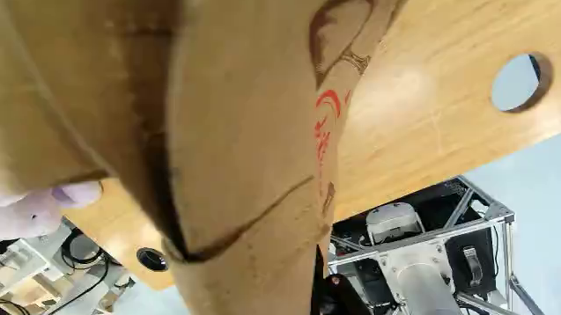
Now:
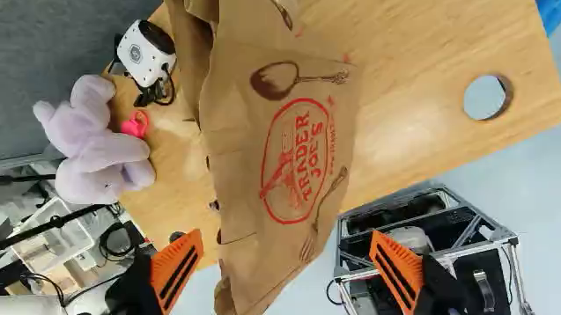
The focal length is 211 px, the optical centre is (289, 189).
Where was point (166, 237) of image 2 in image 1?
[132, 253]
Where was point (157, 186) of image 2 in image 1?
[107, 199]
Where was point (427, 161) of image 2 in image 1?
[439, 163]
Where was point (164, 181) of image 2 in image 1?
[116, 194]
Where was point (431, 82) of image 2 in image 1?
[454, 62]
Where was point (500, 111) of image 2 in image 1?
[533, 100]
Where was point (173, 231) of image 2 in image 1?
[140, 247]
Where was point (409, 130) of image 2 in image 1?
[422, 126]
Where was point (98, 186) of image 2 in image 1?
[22, 219]
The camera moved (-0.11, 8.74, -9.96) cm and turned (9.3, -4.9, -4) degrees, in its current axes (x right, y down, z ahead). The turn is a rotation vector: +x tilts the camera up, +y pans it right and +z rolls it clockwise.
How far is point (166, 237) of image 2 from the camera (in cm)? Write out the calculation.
In image 1: (132, 253)
Lens distortion: small
Without the rotation = (132, 253) rotated by (-9.3, 4.9, 4) degrees = (145, 277)
Parallax in y = 277 − 237 = 40 px
Pixels from centre = 277 − 189 = 88 px
Depth = (focal length × move down − pixels from centre × move ahead) ÷ parallax = (211 × 8.74 − 88 × (-9.96)) ÷ 40 = (1844.14 − (-876.48)) ÷ 40 = 2720.62 ÷ 40 = 68.0 cm
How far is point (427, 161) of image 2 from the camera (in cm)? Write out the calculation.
In image 1: (439, 163)
Lens distortion: small
Without the rotation = (439, 163) rotated by (-9.3, 4.9, 4) degrees = (468, 209)
Parallax in y = 209 − 161 = 48 px
Pixels from centre = 209 − 189 = 20 px
Depth = (focal length × move down − pixels from centre × move ahead) ÷ parallax = (211 × 8.74 − 20 × (-9.96)) ÷ 48 = (1844.14 − (-199.2)) ÷ 48 = 2043.34 ÷ 48 = 42.6 cm
